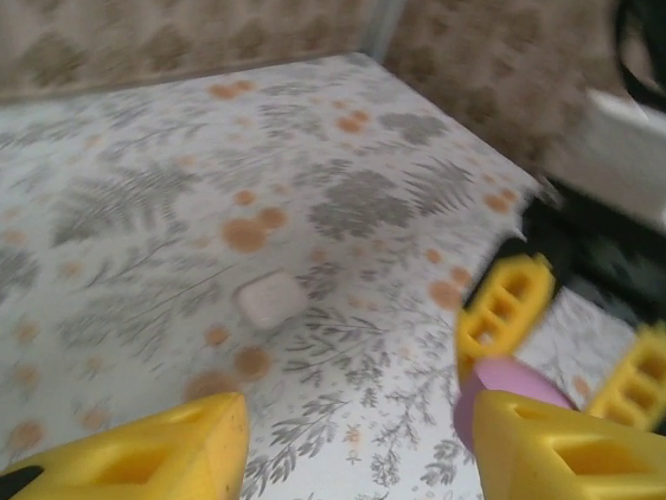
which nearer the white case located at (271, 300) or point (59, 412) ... Point (59, 412)
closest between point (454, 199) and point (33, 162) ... Point (33, 162)
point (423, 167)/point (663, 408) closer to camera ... Point (663, 408)
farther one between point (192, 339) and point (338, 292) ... Point (338, 292)
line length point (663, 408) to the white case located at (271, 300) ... 29.7cm
